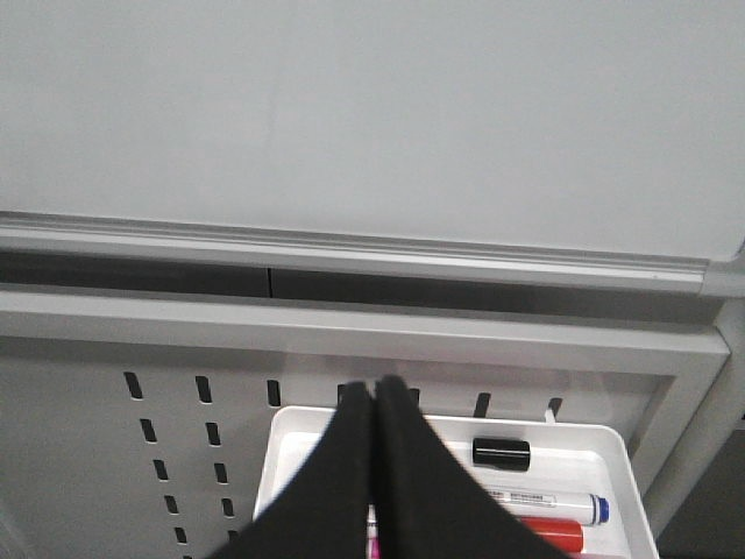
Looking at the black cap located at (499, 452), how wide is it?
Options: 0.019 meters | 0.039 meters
0.019 meters
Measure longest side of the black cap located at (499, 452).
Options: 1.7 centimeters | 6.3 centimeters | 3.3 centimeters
3.3 centimeters
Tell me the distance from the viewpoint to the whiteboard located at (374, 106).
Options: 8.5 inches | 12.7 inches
8.5 inches
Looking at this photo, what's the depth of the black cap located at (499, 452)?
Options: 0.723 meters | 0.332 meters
0.332 meters
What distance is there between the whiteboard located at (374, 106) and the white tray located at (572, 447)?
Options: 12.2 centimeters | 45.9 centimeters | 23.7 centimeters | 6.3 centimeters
23.7 centimeters
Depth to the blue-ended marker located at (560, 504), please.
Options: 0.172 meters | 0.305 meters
0.305 meters
